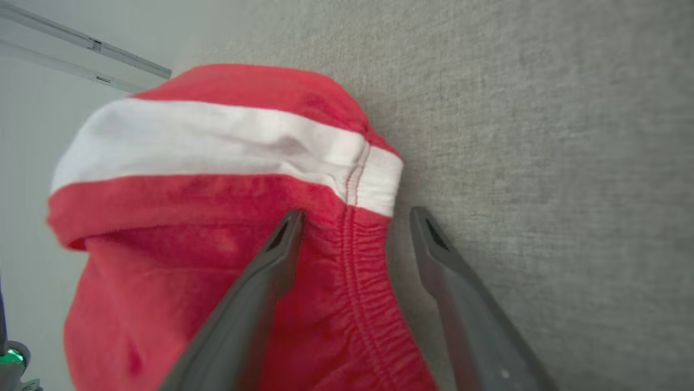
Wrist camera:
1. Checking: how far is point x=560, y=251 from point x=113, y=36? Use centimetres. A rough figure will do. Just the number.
128
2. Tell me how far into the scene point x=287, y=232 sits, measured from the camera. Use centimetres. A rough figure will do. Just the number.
9
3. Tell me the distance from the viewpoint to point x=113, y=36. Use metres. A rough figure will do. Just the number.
0.86
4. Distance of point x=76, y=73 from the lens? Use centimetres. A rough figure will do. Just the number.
72
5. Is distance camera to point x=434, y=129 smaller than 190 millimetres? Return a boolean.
True
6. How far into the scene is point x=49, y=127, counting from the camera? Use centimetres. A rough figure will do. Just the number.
68
